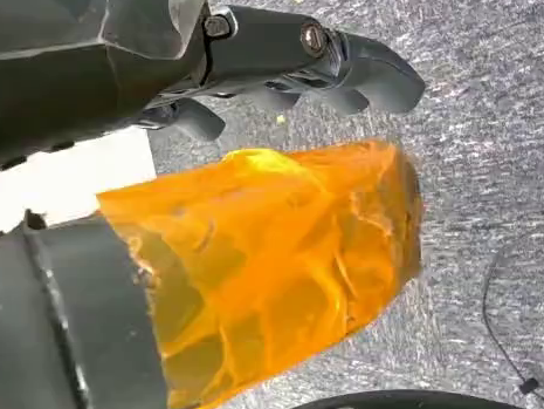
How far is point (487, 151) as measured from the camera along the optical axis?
0.636 metres

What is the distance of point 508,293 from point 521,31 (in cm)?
32.7

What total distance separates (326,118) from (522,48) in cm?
31.7

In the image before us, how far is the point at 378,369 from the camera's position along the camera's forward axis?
2.843ft

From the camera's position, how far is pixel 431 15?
65.7 centimetres

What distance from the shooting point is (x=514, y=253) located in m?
0.637

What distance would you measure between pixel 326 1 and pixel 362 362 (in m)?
0.607

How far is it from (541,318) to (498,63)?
323 mm

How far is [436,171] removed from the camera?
2.290ft

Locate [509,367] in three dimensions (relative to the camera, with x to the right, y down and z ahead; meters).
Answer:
(0.331, 0.227, 0.677)

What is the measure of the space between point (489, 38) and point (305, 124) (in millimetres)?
333

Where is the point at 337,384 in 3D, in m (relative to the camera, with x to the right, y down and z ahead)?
(0.128, 0.351, 0.956)

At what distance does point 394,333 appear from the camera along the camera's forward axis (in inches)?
32.29

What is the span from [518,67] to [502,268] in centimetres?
25.4

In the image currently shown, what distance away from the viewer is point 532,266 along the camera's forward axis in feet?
2.043

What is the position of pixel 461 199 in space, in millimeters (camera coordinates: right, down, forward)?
(258, -6, 679)

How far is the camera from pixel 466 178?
2.188 ft

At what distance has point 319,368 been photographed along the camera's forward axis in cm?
98.7
